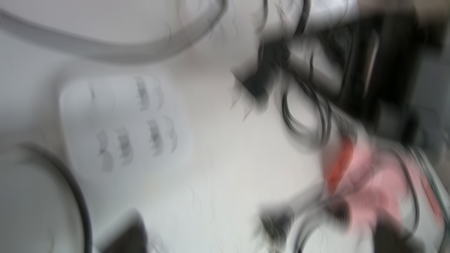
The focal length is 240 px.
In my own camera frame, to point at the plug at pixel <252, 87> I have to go up.
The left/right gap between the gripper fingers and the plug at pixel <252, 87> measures 0.4 cm left.
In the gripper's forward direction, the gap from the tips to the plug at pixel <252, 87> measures 9.3 cm.
